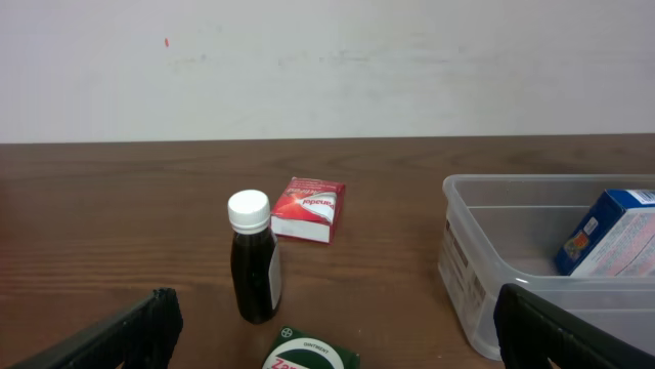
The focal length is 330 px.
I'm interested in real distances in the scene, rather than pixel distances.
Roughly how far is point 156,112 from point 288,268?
0.403 metres

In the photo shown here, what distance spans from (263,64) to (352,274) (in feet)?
1.241

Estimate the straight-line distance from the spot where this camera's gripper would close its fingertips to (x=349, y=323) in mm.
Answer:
209

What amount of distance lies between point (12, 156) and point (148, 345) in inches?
26.24

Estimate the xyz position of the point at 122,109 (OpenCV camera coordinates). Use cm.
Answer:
(-35.7, -13.0, 56.3)

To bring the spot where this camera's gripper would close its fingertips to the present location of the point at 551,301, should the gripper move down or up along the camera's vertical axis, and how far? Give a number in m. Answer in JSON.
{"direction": "down", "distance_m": 0.036}

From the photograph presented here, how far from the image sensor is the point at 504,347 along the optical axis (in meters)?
0.090

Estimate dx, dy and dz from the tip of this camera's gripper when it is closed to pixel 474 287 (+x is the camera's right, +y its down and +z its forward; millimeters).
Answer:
(106, 41, 148)

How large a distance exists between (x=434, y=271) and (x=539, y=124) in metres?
0.466

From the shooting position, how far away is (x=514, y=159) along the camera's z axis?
0.563 metres

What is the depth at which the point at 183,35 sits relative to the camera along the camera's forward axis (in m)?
0.511

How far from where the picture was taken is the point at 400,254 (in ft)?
1.180

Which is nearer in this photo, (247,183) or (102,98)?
(247,183)

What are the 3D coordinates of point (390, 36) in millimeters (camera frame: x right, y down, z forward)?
(96, -241, 536)

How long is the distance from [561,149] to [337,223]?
0.469 meters

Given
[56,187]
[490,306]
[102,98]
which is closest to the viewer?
[490,306]

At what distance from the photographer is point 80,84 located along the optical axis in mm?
537

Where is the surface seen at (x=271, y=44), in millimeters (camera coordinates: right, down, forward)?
(-95, -224, 528)

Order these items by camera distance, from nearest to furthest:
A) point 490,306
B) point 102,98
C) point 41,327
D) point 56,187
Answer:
point 490,306 → point 41,327 → point 56,187 → point 102,98

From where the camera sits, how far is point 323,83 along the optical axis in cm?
56.6

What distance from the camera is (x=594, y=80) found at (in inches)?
23.55

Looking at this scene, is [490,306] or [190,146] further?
[190,146]

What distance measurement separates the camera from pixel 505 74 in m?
0.581

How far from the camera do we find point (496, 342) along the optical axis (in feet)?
0.793

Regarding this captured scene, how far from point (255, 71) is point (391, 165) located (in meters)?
0.271

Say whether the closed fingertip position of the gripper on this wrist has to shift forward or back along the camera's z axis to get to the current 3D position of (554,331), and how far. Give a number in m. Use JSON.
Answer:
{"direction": "back", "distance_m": 0.025}
